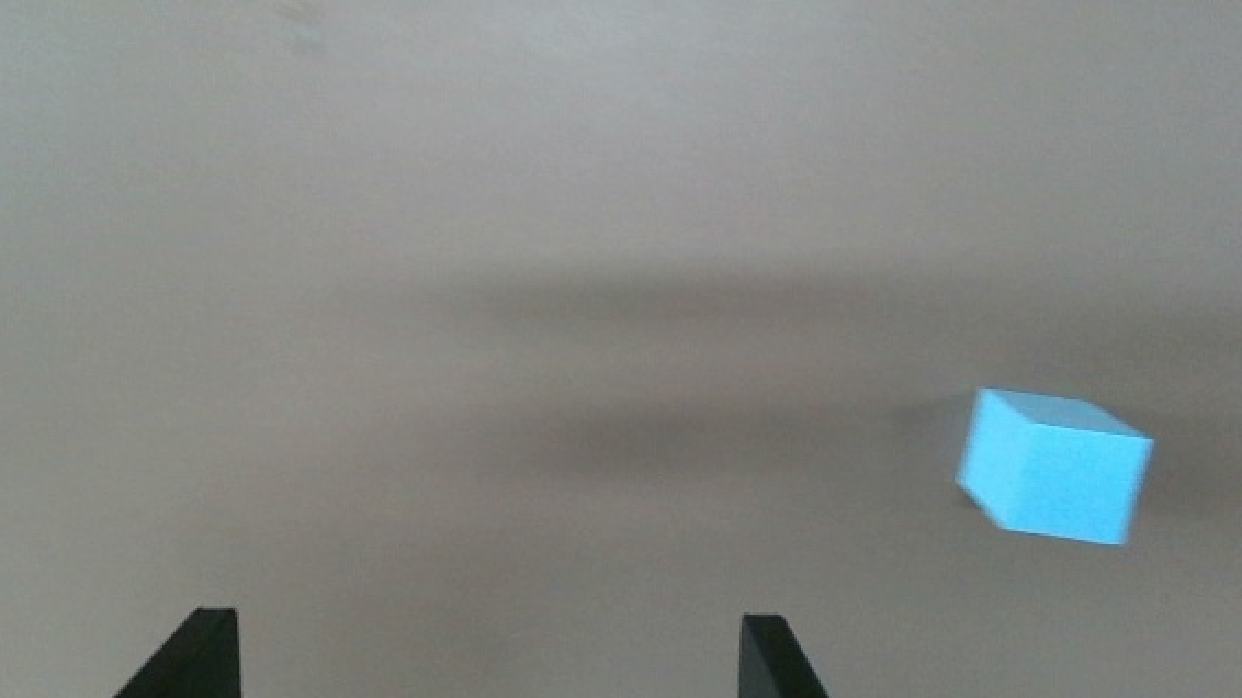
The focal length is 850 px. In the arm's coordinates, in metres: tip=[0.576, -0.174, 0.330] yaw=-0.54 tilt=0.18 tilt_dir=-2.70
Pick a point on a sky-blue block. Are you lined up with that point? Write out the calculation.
Sky-blue block: at (1054, 468)
Going straight down, the gripper lands at: (585, 279)
Gap right in the image ≈ 0.241 m
Gap up in the image ≈ -0.087 m
Image right, in the arm's axes = (cos(yaw), sin(yaw)) = (cos(-0.54), sin(-0.54)) = (0.858, -0.514)
Image up, in the arm's axes = (-sin(yaw), cos(yaw)) = (0.514, 0.858)
Move = gap right × image right + gap up × image up = 0.241 × (0.858, -0.514) + (-0.087) × (0.514, 0.858) = (0.162, -0.199) m
New position = tip + move = (0.576, -0.174) + (0.162, -0.199) = (0.738, -0.373) m
Distance to move = √(0.162² + (-0.199)²) = 0.257 m
Lined up (within 0.02 m)? 0.257 ≥ 0.02, so no
